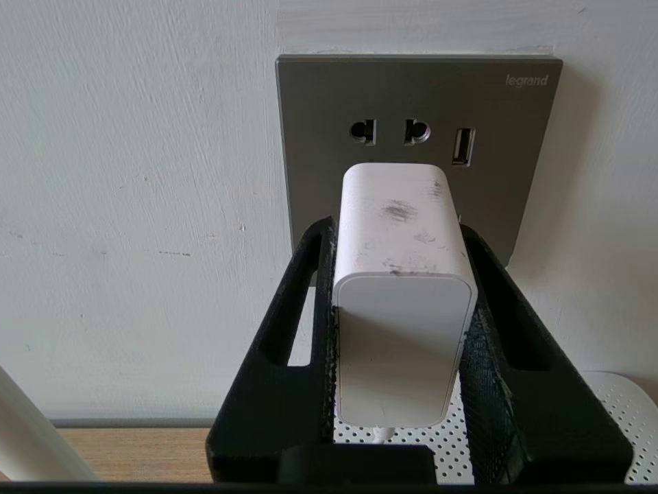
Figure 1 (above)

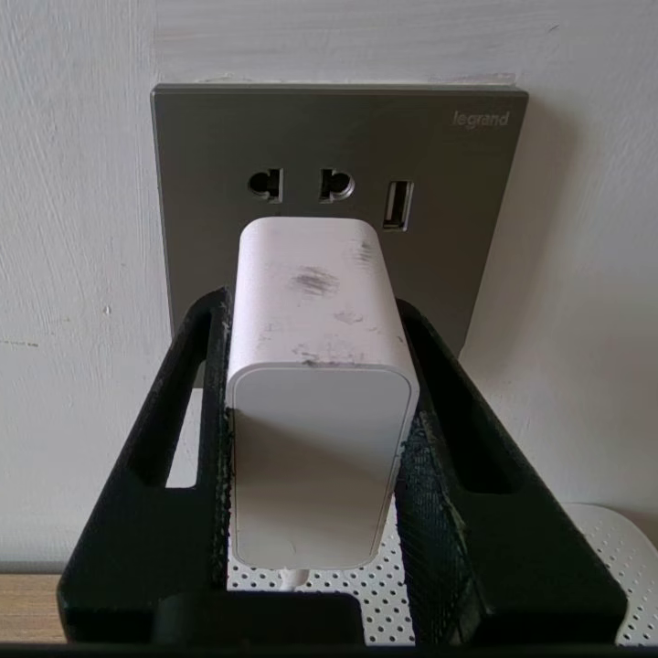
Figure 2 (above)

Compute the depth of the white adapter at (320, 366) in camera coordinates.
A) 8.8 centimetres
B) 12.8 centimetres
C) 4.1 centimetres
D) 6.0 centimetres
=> A
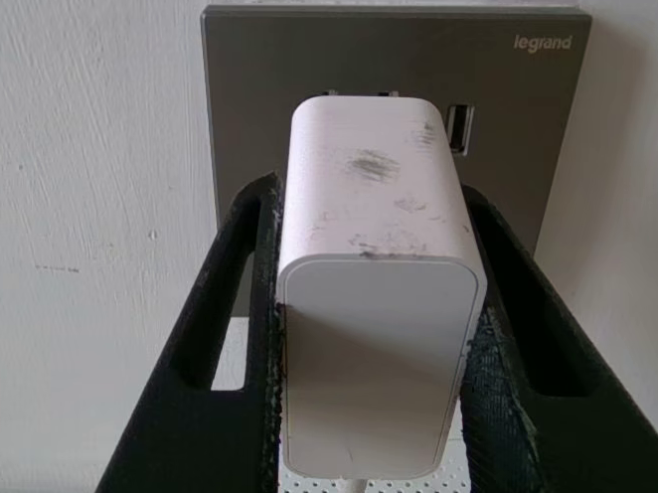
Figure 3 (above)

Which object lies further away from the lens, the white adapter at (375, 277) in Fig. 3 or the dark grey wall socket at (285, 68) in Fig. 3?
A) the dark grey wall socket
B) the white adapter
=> A
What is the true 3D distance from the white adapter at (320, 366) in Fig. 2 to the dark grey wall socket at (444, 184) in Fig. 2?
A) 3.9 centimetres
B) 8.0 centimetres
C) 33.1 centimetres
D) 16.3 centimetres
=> B
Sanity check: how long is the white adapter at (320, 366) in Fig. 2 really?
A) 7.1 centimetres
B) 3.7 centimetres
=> A
